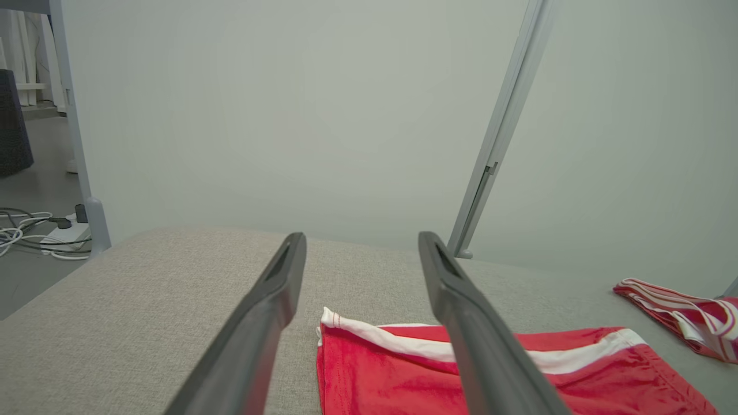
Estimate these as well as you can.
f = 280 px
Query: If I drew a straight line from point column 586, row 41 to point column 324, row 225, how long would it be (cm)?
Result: I get 76.0 cm.
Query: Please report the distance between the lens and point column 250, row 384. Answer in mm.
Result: That's 59 mm.
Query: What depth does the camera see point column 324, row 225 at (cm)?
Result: It's 77.3 cm away.
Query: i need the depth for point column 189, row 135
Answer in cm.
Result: I'd say 65.4 cm.
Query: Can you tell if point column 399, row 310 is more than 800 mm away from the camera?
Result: No
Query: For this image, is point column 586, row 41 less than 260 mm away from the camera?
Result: No
